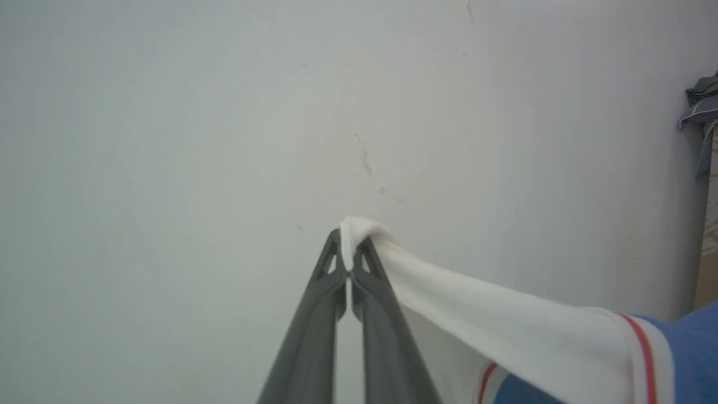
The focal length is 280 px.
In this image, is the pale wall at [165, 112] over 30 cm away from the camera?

Yes.

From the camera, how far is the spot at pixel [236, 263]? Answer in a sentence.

I'd say 51.1 cm.

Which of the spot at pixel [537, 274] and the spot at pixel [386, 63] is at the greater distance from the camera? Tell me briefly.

The spot at pixel [537, 274].

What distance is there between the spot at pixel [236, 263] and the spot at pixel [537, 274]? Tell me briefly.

70.4 cm or so.

